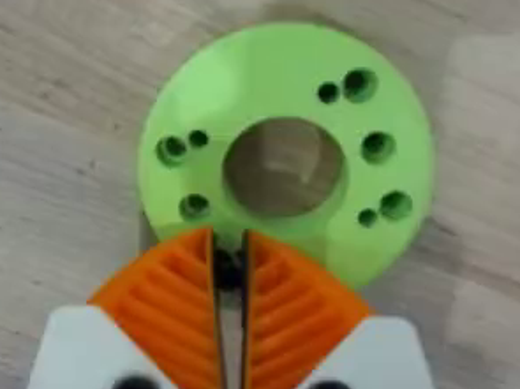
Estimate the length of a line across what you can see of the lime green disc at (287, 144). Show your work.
True size ≈ 8.6 cm
Endpoints: (151, 110), (432, 180)
Size in the image = √((432 - 151)² + (180 - 110)²) = 290 px
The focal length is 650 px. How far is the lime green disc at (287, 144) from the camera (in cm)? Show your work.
Depth = focal length · true size / size in the image = 650 · 8.6 / 290 = 19.3 cm
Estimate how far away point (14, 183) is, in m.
0.219
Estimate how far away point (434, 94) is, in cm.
20.4
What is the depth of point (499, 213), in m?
0.216
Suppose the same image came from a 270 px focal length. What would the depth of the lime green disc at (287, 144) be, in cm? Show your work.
Depth = focal length · true size / size in the image = 270 · 8.6 / 290 = 8.0 cm
